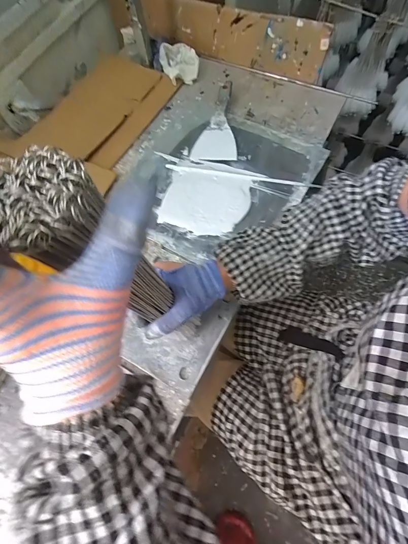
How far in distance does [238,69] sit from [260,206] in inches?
15.93

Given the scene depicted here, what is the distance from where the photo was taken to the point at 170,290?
349mm

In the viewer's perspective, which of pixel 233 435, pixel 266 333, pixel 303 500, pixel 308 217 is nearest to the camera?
pixel 308 217

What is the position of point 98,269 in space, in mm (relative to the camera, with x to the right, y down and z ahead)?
(-52, -1, 142)

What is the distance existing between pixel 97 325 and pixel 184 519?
6.33 inches

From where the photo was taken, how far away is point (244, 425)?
19.49 inches

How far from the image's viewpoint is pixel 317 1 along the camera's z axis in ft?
2.334

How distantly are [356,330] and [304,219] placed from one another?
227 mm

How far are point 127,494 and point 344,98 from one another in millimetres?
800

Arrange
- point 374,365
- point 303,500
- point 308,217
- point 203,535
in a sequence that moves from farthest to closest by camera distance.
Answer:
point 303,500
point 308,217
point 374,365
point 203,535

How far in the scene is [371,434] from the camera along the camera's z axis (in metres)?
0.234

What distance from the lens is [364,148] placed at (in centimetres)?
114.8

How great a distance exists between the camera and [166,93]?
683 mm

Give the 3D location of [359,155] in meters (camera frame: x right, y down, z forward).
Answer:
(0.641, -0.480, 1.190)

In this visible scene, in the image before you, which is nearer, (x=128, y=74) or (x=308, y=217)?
(x=308, y=217)

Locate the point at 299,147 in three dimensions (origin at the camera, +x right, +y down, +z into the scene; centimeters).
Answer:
(19.7, -25.8, 59.8)

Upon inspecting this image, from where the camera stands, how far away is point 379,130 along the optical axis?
44.80 inches

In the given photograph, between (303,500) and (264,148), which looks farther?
(264,148)

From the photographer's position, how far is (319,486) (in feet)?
1.364

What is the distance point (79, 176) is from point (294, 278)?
31.2 centimetres

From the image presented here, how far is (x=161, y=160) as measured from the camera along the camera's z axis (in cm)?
60.7

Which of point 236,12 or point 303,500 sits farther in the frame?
point 236,12

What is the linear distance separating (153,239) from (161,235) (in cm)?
1.8
